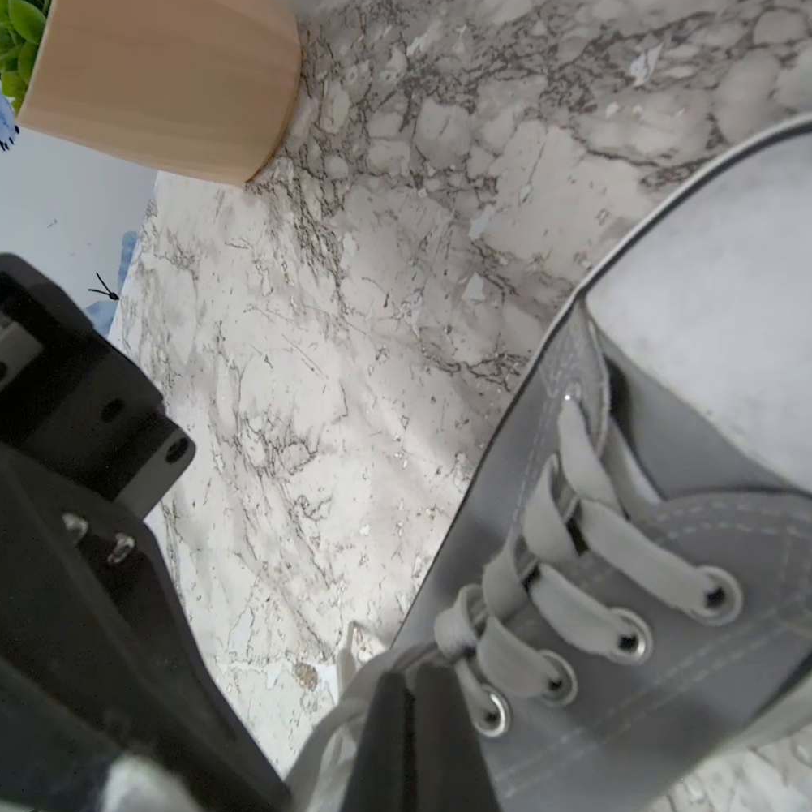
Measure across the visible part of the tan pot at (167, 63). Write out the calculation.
Real size ≈ 12.5 cm
Edges: (50, 7), (298, 74)
Size in pixels = √((298 - 50)² + (74 - 7)²) = 257 px
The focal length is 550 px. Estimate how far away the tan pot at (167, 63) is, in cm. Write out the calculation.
Depth = focal length × real size / size in pixels = 550 × 12.5 / 257 = 26.8 cm
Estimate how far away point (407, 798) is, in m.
0.071
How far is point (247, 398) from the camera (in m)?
0.319
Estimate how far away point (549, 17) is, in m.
0.192
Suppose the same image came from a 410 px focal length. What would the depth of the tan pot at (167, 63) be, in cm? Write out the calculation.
Depth = focal length × real size / size in pixels = 410 × 12.5 / 257 = 19.9 cm
